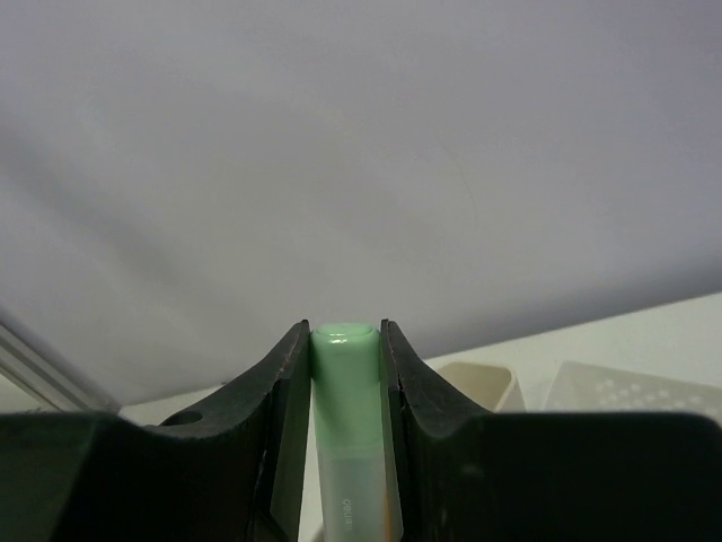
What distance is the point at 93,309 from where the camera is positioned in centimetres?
51.5

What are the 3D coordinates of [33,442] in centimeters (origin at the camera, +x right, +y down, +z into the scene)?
(-2.5, 1.3, 3.3)

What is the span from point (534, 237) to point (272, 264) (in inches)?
9.30

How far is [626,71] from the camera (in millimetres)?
279

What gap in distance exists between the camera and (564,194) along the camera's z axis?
336 mm

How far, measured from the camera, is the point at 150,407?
23.51 inches

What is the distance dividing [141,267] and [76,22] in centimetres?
22.6

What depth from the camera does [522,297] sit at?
0.401 m

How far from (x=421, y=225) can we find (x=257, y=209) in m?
0.143

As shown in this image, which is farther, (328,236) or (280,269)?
(280,269)

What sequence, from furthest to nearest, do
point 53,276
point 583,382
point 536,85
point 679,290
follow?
1. point 53,276
2. point 679,290
3. point 536,85
4. point 583,382

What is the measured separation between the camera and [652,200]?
0.327 meters

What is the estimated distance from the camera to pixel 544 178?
33.1 centimetres

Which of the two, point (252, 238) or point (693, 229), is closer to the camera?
point (693, 229)

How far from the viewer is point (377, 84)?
12.16 inches

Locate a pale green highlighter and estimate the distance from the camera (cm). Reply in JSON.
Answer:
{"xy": [348, 429], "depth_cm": 14.2}

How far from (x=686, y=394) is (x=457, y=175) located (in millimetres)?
203

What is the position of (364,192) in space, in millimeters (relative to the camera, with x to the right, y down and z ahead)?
(1, -66, 363)
